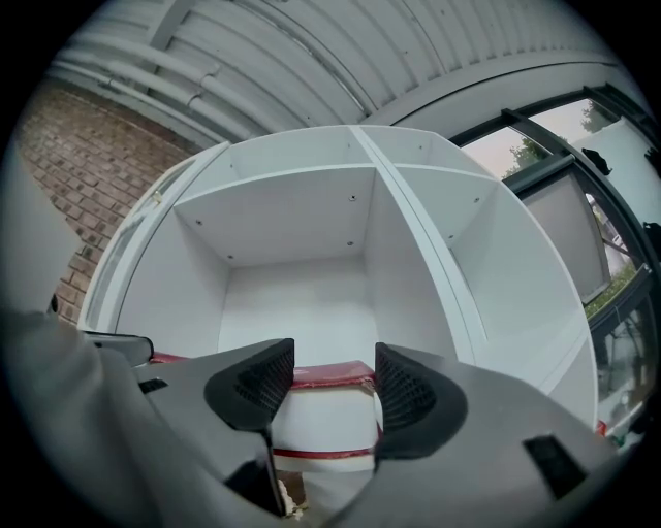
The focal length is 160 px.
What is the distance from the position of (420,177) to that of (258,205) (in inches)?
12.09

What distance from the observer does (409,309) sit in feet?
0.573

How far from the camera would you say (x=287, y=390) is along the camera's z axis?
9.5 cm

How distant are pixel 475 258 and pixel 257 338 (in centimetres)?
61.9

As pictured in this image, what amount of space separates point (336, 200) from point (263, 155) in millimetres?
388

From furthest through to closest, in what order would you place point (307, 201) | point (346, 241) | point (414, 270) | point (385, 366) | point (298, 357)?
point (346, 241), point (298, 357), point (307, 201), point (414, 270), point (385, 366)

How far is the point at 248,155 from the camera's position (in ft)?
1.430

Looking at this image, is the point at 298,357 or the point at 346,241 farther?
the point at 346,241

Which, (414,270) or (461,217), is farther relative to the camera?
(461,217)

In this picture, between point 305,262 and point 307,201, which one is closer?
point 307,201

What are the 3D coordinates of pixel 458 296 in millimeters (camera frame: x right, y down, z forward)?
(108, 27, 114)

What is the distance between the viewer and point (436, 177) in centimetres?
24.3

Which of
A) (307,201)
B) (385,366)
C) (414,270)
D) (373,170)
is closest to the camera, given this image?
(385,366)

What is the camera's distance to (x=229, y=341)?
33.3 centimetres

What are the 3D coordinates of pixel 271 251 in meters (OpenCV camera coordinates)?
(-0.160, -0.036, 0.388)

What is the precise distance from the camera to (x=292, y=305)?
1.233ft

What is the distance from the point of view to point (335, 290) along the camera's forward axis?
1.278ft

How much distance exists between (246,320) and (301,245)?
0.782 feet

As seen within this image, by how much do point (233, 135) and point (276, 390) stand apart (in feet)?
4.605

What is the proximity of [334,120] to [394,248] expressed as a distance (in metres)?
1.587

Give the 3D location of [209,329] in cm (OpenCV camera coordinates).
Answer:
(-30.3, 15.8, 30.9)

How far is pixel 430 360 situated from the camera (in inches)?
2.78

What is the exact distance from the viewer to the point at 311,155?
0.465 metres
